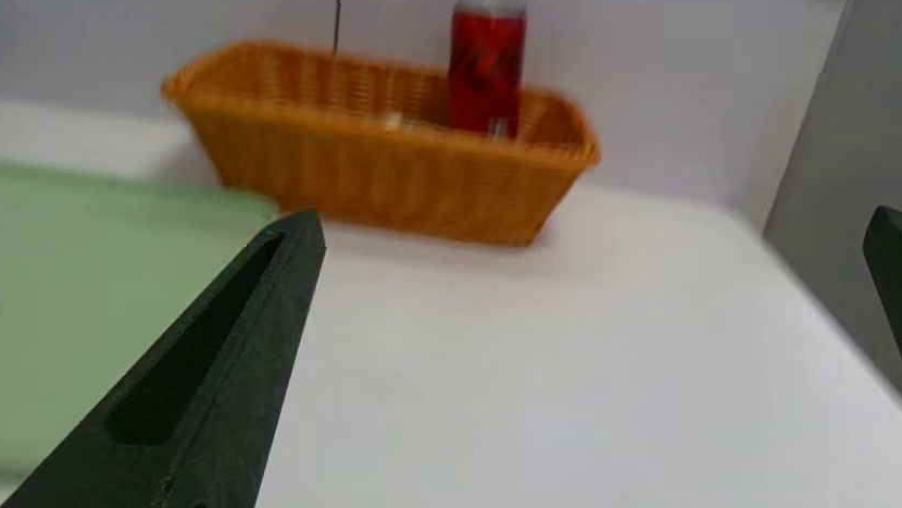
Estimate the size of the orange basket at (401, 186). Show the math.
Physical size ≈ 25.3 cm
Edge pixels: (180, 110), (577, 176)
Size in the image = √((577 - 180)² + (176 - 110)²) = 402 px
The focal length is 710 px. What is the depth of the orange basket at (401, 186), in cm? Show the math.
Depth = focal length × physical size / size in the image = 710 × 25.3 / 402 = 44.7 cm
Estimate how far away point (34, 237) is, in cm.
41.2
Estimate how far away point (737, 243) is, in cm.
62.3
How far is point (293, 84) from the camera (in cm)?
59.4
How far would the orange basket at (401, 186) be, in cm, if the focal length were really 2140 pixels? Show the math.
Depth = focal length × physical size / size in the image = 2140 × 25.3 / 402 = 134.7 cm
